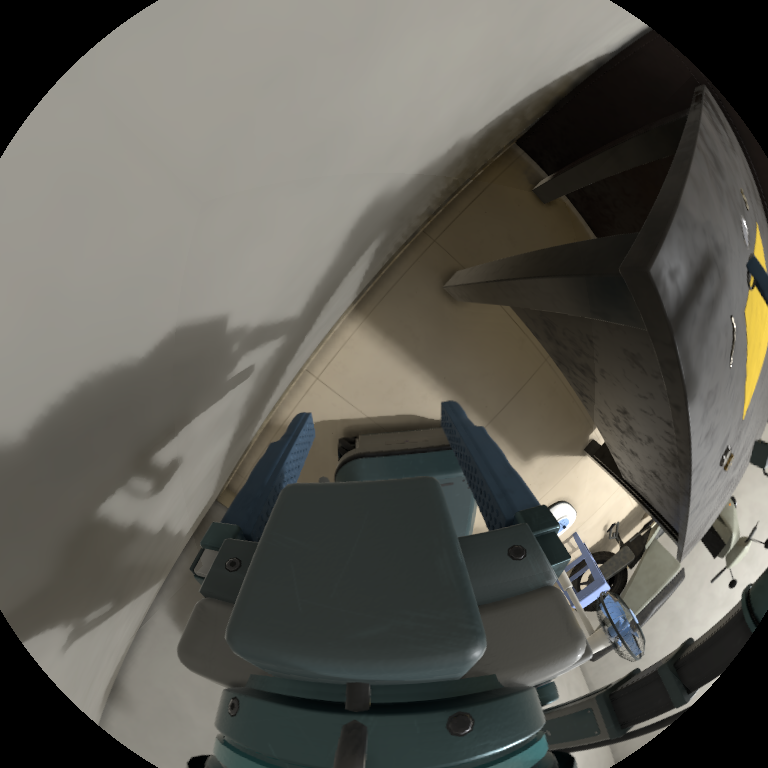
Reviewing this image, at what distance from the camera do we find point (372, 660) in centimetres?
1.7

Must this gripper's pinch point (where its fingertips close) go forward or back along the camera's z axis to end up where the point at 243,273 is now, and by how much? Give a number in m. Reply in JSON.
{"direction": "back", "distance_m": 0.081}

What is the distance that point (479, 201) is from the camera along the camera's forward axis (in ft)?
2.342

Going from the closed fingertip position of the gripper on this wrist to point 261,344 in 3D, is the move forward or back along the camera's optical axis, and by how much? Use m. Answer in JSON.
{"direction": "forward", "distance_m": 0.019}

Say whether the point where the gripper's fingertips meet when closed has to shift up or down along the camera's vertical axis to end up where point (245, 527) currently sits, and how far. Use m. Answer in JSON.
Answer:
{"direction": "down", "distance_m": 0.026}

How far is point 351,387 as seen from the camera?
0.908m

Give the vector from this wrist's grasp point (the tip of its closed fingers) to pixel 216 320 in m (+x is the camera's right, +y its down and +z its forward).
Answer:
(-0.064, -0.048, -0.075)

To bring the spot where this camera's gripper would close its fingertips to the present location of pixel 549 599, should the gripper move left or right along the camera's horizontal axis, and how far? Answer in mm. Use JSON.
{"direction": "right", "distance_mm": 37}

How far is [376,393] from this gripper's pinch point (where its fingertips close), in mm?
750

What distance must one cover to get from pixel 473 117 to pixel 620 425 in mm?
663

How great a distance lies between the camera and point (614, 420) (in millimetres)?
473

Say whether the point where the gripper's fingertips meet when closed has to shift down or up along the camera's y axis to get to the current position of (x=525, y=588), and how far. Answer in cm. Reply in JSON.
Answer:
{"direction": "down", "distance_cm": 2.0}

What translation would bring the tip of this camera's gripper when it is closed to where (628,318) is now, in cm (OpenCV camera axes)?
(25.1, -8.8, 1.8)

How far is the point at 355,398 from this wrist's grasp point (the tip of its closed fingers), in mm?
760

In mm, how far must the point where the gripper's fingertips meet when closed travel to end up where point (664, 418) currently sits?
452

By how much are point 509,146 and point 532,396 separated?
3.075ft

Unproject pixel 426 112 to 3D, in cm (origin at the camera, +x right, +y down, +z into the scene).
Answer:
(2.1, -13.4, 8.2)

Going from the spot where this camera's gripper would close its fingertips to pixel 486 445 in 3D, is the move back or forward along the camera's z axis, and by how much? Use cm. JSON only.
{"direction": "back", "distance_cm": 5.7}

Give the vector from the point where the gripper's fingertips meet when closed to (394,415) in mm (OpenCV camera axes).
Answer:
(42, 89, 777)

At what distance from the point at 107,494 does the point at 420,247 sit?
0.882 metres
